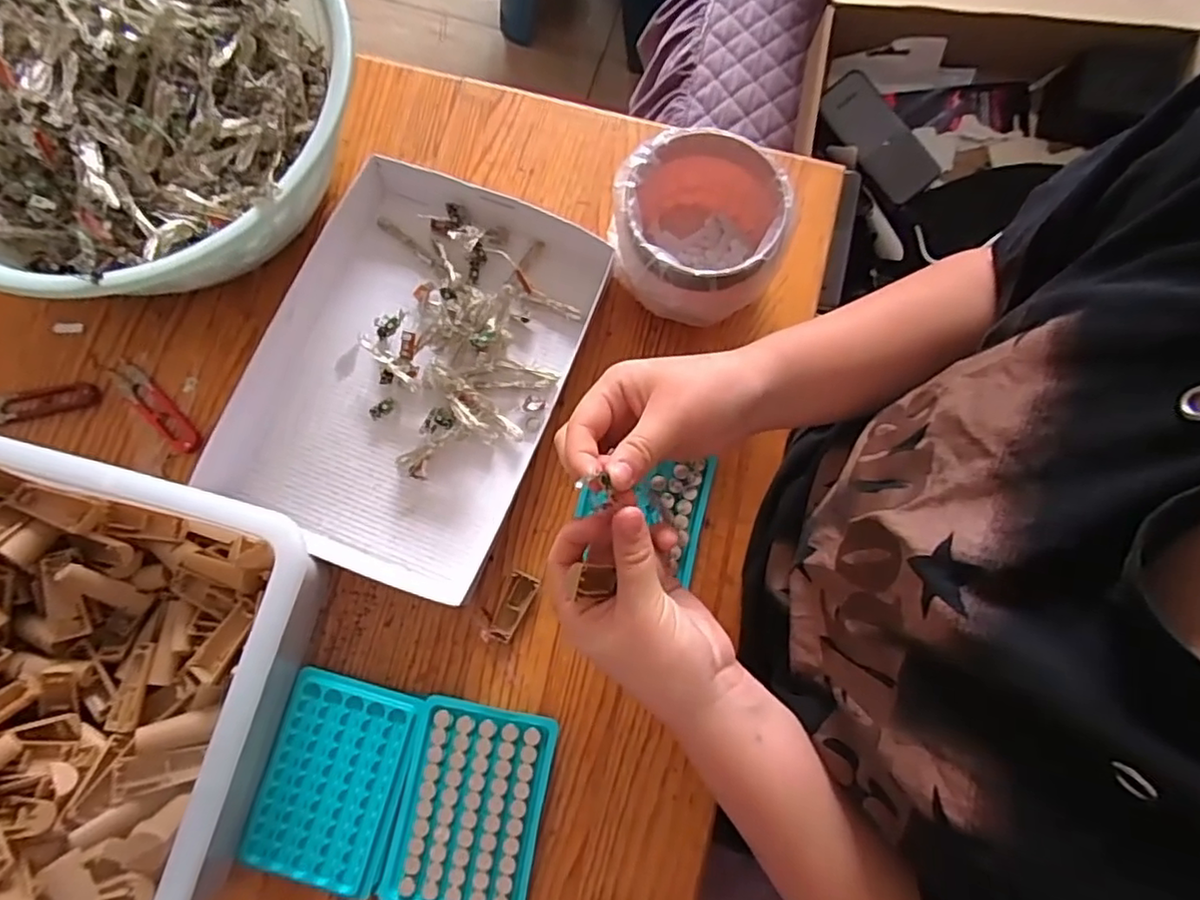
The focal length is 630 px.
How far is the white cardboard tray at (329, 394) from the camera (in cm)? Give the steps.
Edges: (488, 189), (317, 559)
Actual size ≈ 31.2 cm
Apparent size = √((488 − 317)² + (559 − 189)²) = 408 px
Depth = focal length × actual size ÷ apparent size = 630 × 31.2 ÷ 408 = 48.2 cm
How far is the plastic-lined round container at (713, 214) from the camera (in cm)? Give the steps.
Edges: (702, 127), (702, 326)
Actual size ≈ 15.1 cm
Apparent size = 326 − 127 = 199 px
Depth = focal length × actual size ÷ apparent size = 630 × 15.1 ÷ 199 = 47.8 cm
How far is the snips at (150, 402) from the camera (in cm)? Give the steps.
Edges: (116, 365), (197, 450)
Actual size ≈ 9.1 cm
Apparent size = √((197 − 116)² + (450 − 365)²) = 117 px
Depth = focal length × actual size ÷ apparent size = 630 × 9.1 ÷ 117 = 49.0 cm
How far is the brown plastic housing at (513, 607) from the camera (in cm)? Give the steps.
Edges: (528, 574), (498, 642)
Actual size ≈ 5.5 cm
Apparent size = √((528 − 498)² + (642 − 574)²) = 74 px
Depth = focal length × actual size ÷ apparent size = 630 × 5.5 ÷ 74 = 46.8 cm
